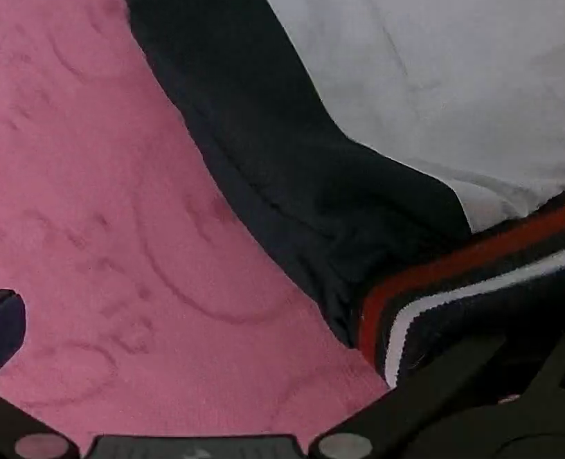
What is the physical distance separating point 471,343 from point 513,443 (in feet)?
0.107

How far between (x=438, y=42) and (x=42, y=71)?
5.90 inches

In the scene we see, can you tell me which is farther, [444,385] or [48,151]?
[48,151]

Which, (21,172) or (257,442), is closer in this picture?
(257,442)

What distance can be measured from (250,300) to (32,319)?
76 millimetres

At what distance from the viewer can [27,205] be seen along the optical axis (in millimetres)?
172

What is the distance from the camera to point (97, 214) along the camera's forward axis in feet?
0.555

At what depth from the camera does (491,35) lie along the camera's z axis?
160 millimetres

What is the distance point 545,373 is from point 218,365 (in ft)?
0.340

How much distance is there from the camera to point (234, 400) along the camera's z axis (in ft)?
0.507

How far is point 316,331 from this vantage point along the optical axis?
0.159m

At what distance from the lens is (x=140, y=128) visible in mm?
175

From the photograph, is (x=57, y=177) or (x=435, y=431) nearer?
(x=435, y=431)

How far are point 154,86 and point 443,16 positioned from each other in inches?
4.19

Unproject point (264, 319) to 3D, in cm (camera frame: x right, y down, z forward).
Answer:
(-0.5, 2.8, 15.9)

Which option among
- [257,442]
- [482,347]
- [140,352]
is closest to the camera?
[257,442]

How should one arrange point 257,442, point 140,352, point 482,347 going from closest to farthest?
point 257,442 < point 482,347 < point 140,352

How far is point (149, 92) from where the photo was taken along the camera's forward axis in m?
0.178

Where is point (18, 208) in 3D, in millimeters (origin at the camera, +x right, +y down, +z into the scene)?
(-95, -6, 172)

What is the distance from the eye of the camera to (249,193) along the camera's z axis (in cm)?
16.3

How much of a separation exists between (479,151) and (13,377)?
17.3 centimetres

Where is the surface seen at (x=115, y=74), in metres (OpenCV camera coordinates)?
(-0.062, -0.058, 0.181)

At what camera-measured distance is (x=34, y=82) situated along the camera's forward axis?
0.183 m
